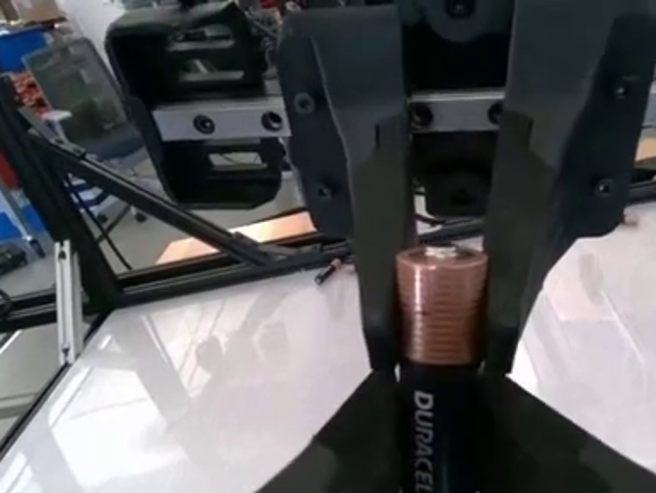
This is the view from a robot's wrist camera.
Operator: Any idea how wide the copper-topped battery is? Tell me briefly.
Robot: Approximately 1.2 cm.
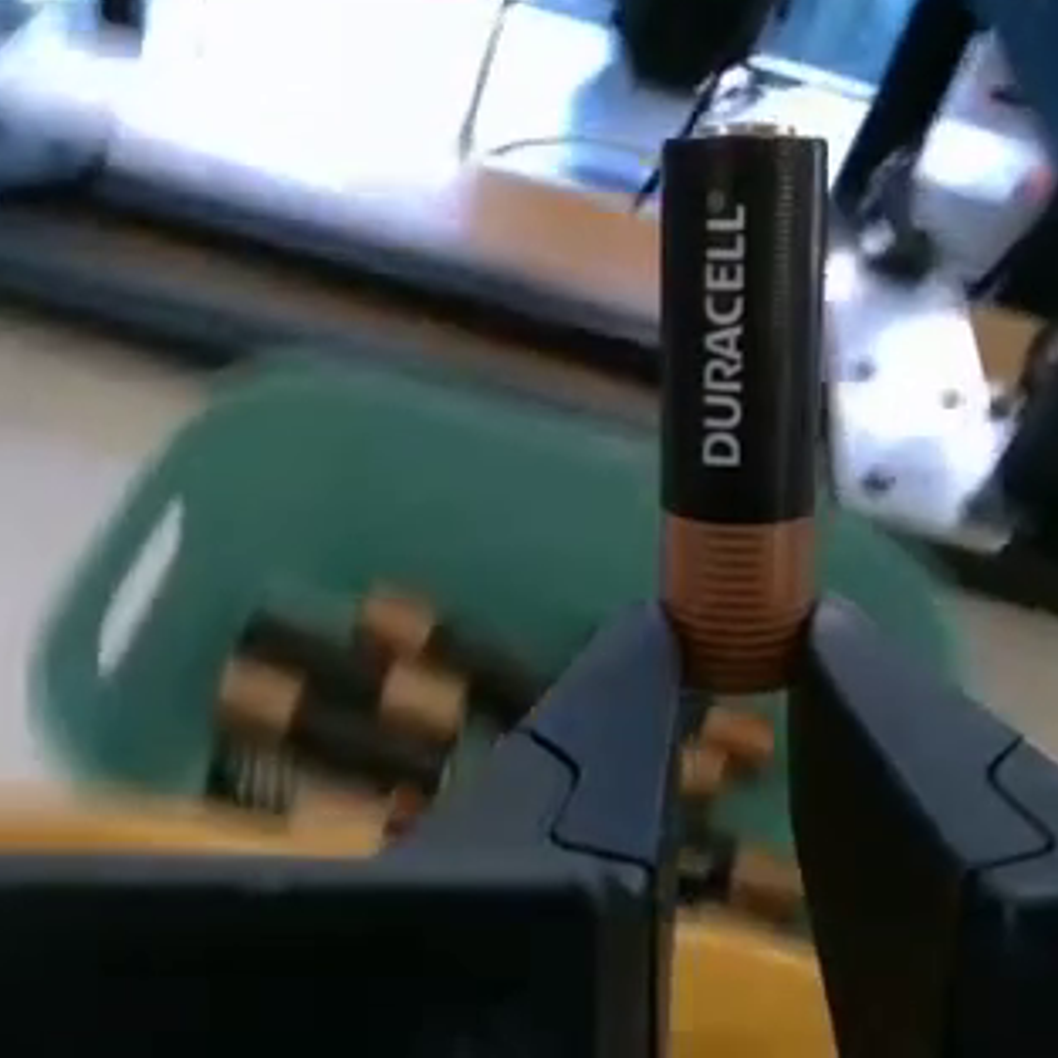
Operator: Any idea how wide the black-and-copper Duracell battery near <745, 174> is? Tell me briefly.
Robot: Approximately 1.3 cm.
